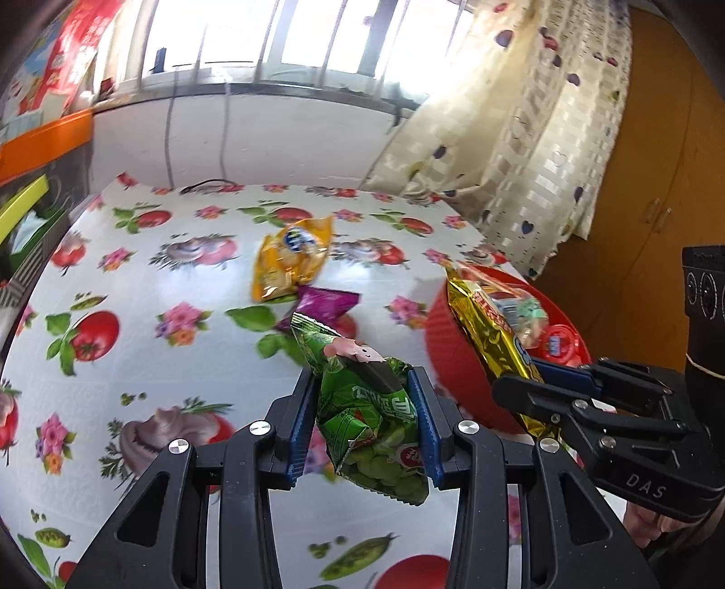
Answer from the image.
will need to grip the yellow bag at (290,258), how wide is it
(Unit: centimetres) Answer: Approximately 8.9 cm.
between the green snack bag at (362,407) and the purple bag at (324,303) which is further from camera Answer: The purple bag.
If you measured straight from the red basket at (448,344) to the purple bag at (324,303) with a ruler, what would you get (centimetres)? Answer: Approximately 11.6 cm.
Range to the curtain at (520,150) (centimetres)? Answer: Approximately 48.6 cm.
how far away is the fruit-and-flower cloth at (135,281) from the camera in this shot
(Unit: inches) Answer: Approximately 9.6 in.
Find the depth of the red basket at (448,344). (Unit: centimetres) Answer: Approximately 23.8 cm.
